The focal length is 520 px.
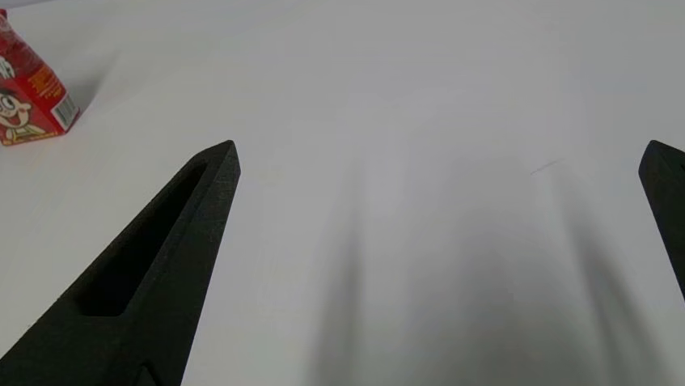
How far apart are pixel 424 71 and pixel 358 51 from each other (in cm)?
6.2

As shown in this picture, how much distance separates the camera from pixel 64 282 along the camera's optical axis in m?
0.270

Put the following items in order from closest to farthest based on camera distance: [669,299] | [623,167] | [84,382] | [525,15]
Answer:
[84,382] < [669,299] < [623,167] < [525,15]

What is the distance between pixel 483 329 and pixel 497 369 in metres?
0.017

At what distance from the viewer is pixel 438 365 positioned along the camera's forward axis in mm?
198

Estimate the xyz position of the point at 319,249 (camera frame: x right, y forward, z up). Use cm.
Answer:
(-1.0, 25.1, -2.7)

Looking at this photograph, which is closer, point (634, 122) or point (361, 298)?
point (361, 298)

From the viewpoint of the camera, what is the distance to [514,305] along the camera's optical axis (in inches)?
8.25

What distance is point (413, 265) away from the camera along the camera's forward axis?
0.770 ft

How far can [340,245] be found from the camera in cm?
25.1

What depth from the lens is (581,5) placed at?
0.377m

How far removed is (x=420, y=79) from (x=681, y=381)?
23.2 cm

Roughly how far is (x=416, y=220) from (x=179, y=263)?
0.169 meters

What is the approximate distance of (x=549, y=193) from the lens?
24.9 centimetres

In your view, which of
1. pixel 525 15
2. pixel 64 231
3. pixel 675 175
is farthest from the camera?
pixel 525 15

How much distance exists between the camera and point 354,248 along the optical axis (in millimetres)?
249

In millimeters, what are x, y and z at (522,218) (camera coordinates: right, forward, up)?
(85, 241, -12)

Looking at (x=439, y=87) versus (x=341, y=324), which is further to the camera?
(x=439, y=87)

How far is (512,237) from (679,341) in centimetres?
7.7

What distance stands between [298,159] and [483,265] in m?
0.128

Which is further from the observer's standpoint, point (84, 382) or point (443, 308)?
point (443, 308)

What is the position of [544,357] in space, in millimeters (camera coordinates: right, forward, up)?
(76, 192, -62)

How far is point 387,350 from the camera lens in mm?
207
